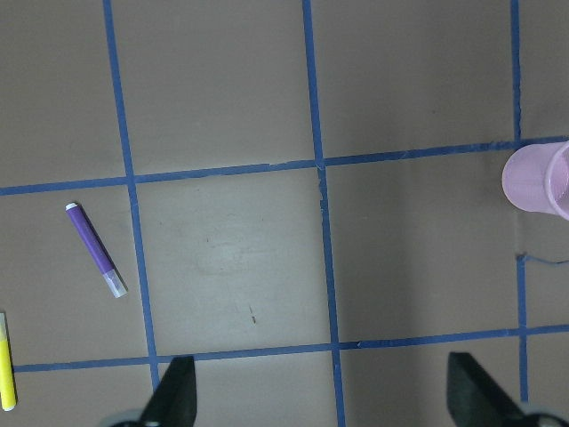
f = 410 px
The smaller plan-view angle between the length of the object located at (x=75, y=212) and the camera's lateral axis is 64 degrees.
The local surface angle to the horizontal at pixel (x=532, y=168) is 89 degrees.
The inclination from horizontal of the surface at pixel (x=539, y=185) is 87 degrees.
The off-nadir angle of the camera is 7 degrees.
